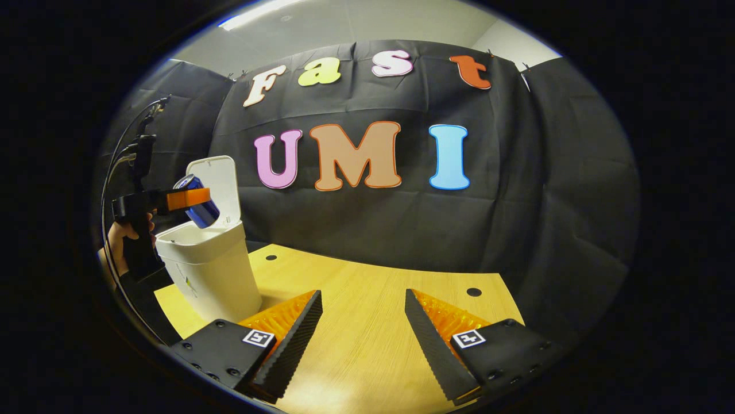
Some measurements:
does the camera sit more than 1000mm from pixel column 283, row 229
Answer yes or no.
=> no
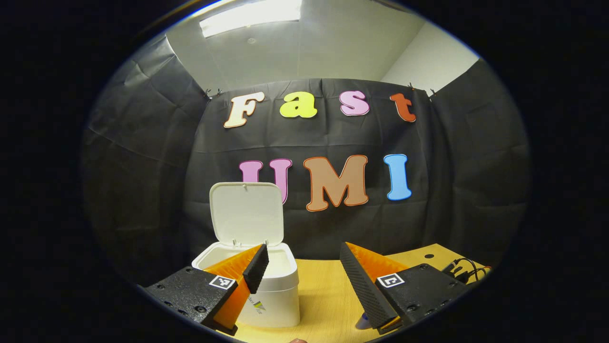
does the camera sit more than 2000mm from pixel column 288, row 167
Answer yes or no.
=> no
